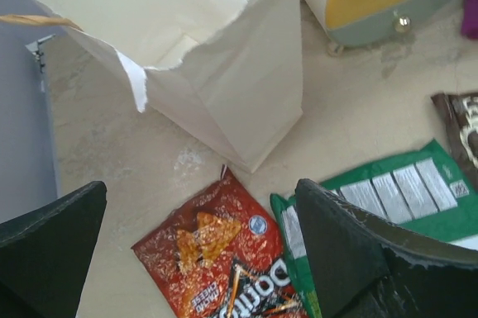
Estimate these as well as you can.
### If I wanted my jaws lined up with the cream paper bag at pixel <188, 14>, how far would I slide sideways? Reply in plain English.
It's 3cm to the left.

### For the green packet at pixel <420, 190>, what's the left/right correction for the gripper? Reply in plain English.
My estimate is 26cm to the right.

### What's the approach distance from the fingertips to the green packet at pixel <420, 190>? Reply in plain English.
13cm or so.

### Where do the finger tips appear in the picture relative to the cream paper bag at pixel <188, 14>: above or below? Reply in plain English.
The finger tips appear below the cream paper bag at pixel <188, 14> in the picture.

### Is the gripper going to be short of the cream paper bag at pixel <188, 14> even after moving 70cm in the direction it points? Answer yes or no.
No.

